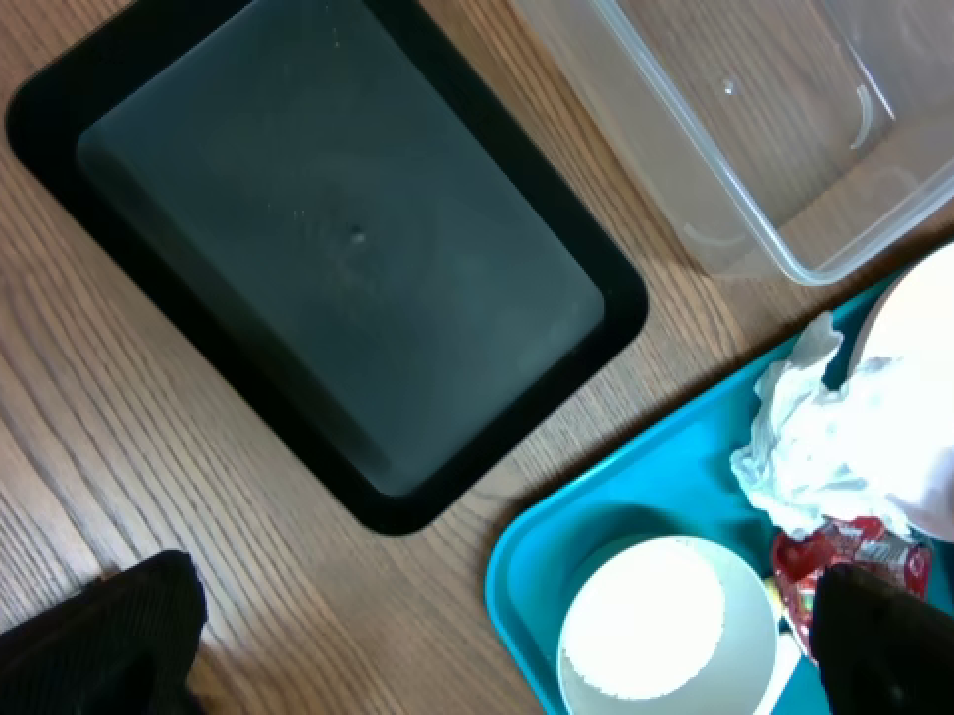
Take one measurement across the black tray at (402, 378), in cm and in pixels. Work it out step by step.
Physical size: about 20.4 cm
Edges: (192, 339), (473, 76)
Size in pixels = sqrt((473 - 192)^2 + (339 - 76)^2) = 385 px
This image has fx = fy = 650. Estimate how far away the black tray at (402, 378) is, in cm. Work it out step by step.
Distance = focal length * physical size / size in pixels = 650 * 20.4 / 385 = 34.4 cm
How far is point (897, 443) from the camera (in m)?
0.39
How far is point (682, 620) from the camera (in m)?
0.37
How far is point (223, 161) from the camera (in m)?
0.33
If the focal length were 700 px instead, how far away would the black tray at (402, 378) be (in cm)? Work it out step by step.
Distance = focal length * physical size / size in pixels = 700 * 20.4 / 385 = 37.1 cm
